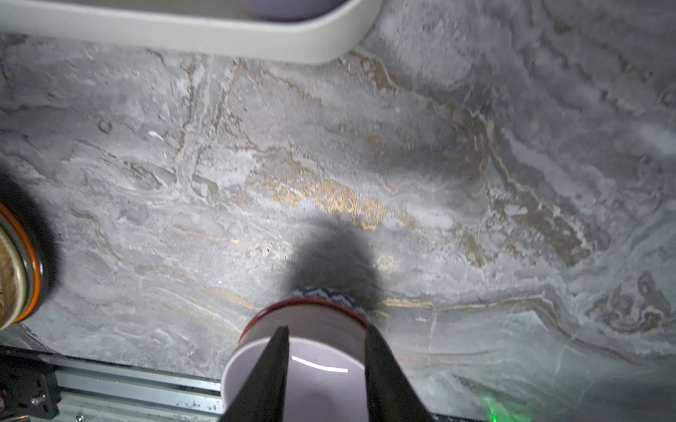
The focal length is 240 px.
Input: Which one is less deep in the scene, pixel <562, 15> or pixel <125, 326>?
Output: Pixel <562, 15>.
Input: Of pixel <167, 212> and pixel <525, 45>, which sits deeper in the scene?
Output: Pixel <167, 212>.
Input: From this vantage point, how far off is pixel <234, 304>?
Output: 23.4 centimetres.
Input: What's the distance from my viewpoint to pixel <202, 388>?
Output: 26.4 centimetres.
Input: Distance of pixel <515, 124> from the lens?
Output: 16.9 centimetres.
